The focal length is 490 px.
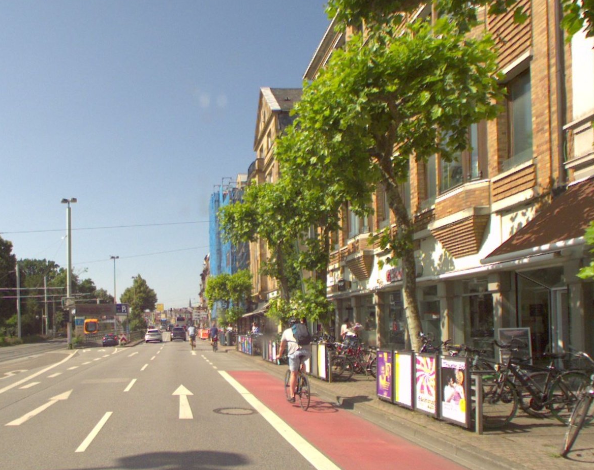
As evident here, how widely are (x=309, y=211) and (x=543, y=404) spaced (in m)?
10.5

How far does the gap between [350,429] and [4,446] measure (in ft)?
17.0

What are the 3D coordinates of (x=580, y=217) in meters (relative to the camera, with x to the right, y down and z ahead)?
(4.50, -0.15, 9.88)

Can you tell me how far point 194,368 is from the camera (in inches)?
727

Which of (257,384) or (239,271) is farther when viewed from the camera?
(239,271)

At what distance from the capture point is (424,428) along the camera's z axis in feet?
24.3

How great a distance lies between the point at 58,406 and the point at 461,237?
11778 millimetres

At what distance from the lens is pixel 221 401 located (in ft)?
32.6

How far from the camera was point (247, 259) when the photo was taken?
50910 mm

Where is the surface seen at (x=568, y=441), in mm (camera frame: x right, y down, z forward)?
(3211, 2535, 6732)

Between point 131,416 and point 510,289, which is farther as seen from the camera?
point 510,289

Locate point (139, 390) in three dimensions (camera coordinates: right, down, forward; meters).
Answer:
(-3.95, 3.84, 11.64)

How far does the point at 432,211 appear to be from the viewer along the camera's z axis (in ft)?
58.0

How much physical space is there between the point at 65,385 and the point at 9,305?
54920 mm

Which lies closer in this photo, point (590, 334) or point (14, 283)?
point (590, 334)

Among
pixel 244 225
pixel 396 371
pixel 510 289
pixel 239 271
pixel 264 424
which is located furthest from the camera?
pixel 239 271

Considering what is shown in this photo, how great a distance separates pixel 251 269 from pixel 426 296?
30341mm

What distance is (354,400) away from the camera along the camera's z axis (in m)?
10.0

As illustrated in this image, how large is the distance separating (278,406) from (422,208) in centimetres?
1079

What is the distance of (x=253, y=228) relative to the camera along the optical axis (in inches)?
865

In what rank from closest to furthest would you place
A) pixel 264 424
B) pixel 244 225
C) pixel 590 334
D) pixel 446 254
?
1. pixel 264 424
2. pixel 590 334
3. pixel 446 254
4. pixel 244 225

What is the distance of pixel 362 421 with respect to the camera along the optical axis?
27.1 feet

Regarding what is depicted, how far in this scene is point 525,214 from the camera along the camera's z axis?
13.8 meters
